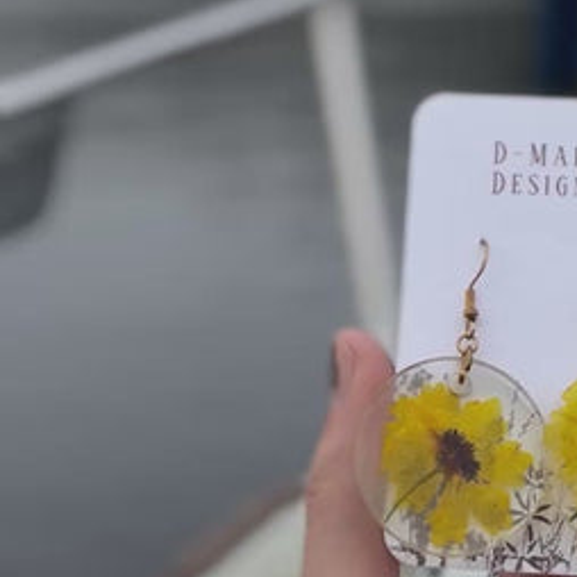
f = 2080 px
<question>What is the Euclidean distance between the white earring card located at (541, 346) and the spot at pixel (553, 269), in millimeters?</question>
<answer>15 millimetres</answer>
<question>What is the Euclidean distance between the spot at pixel (537, 246) and the spot at pixel (446, 189), in millimeters?</question>
<answer>21 millimetres</answer>
<question>please estimate depth for the spot at pixel (421, 435)
A. 2846 millimetres
B. 1440 millimetres
C. 729 millimetres
D. 369 millimetres</question>
<answer>D.</answer>
<question>Under 200 millimetres from the camera, the white earring card located at (541, 346)?
A. No
B. Yes</question>
<answer>A.</answer>
<question>Estimate how far from the lens the spot at pixel (446, 189) is.
A. 245 millimetres
B. 154 millimetres
C. 622 millimetres
D. 391 millimetres</question>
<answer>D.</answer>
<question>please estimate depth for the spot at pixel (553, 269)
A. 656 millimetres
B. 386 millimetres
C. 133 millimetres
D. 227 millimetres</question>
<answer>B.</answer>
<question>Does the gap between the lens and the spot at pixel (537, 246) exceed 230 millimetres?
A. No
B. Yes</question>
<answer>B.</answer>
